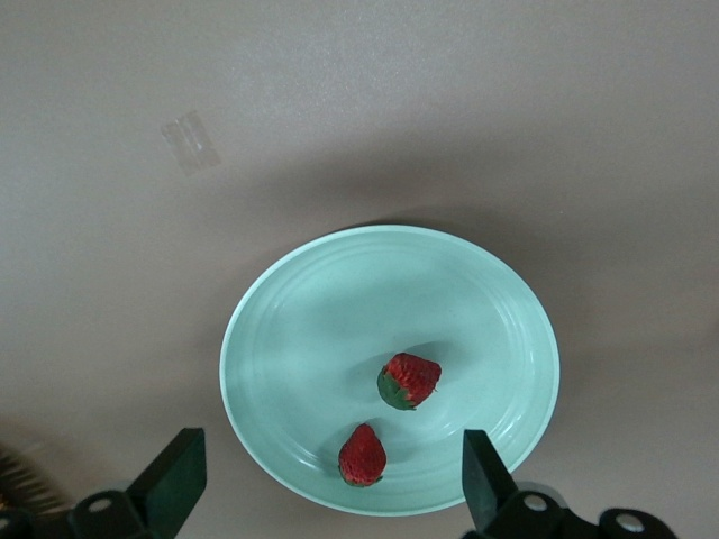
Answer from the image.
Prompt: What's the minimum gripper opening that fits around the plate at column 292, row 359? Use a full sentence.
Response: The span of the plate at column 292, row 359 from edge to edge is 0.193 metres.

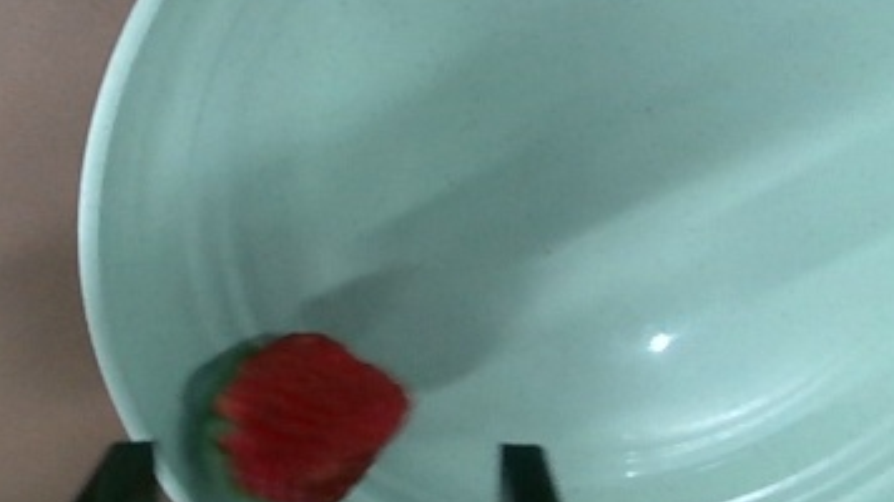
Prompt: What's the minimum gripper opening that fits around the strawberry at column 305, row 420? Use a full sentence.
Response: The span of the strawberry at column 305, row 420 from edge to edge is 0.029 metres.

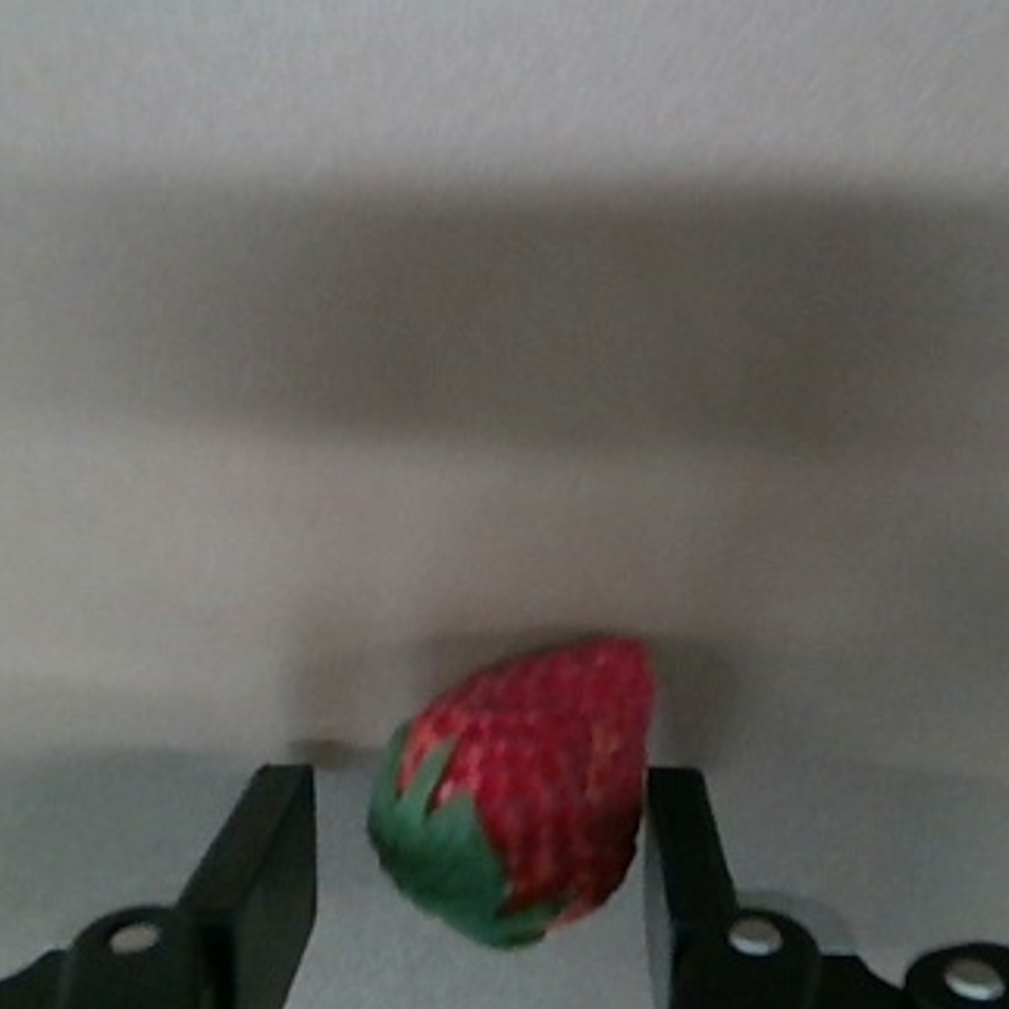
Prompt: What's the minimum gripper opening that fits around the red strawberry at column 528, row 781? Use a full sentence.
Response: The span of the red strawberry at column 528, row 781 from edge to edge is 0.030 metres.

